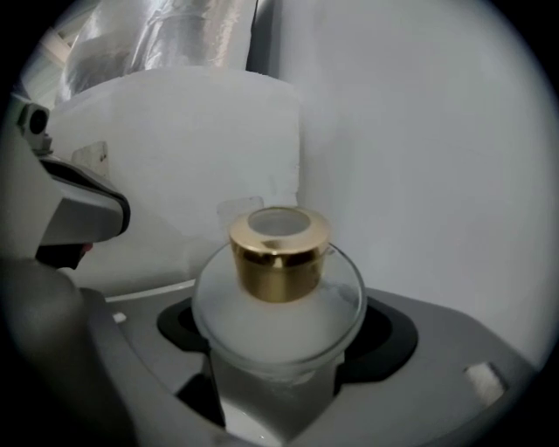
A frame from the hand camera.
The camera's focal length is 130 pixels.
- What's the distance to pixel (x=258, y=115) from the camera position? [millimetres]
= 131
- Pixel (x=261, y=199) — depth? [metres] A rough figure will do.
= 0.17
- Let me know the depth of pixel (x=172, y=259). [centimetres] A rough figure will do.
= 13
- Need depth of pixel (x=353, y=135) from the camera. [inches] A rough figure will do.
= 5
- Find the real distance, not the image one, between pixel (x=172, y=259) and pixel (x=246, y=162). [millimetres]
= 148
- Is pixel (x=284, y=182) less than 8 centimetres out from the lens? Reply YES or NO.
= NO
